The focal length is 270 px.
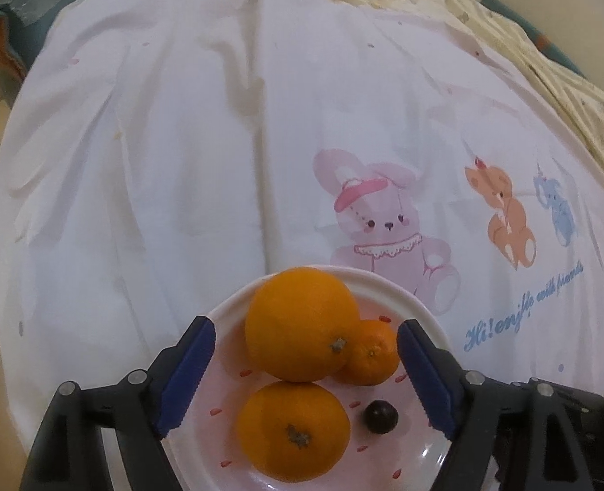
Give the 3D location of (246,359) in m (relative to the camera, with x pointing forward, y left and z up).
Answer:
(0.155, 0.034, -0.070)

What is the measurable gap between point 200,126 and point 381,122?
17.8cm

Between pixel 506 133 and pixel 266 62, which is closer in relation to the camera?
pixel 266 62

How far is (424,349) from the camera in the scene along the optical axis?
0.285ft

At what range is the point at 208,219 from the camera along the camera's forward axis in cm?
18.1

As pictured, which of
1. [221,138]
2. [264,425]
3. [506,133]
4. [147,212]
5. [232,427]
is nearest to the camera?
[264,425]

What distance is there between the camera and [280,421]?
0.363ft

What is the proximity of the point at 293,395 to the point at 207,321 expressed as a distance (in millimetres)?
58

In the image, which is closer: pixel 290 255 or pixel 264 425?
pixel 264 425

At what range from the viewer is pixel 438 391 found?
68 millimetres

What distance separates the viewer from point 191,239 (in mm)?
173

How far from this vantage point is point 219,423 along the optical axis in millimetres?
134

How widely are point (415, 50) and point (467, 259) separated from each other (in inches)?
14.54

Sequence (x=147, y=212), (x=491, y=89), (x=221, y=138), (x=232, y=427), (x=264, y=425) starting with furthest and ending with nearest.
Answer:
(x=491, y=89) → (x=221, y=138) → (x=147, y=212) → (x=232, y=427) → (x=264, y=425)

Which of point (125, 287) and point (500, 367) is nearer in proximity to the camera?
point (125, 287)

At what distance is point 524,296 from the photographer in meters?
0.215

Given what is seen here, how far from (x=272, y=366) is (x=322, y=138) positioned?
19.4 cm

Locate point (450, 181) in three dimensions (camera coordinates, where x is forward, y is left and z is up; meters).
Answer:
(0.241, -0.149, 0.065)

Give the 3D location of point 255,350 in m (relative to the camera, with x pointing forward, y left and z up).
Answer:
(0.130, 0.024, -0.053)

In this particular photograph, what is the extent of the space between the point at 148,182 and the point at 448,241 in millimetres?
249

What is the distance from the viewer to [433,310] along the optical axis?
0.192 m

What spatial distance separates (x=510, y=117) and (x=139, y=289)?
1.851 feet

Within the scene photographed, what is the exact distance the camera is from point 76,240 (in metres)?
0.144
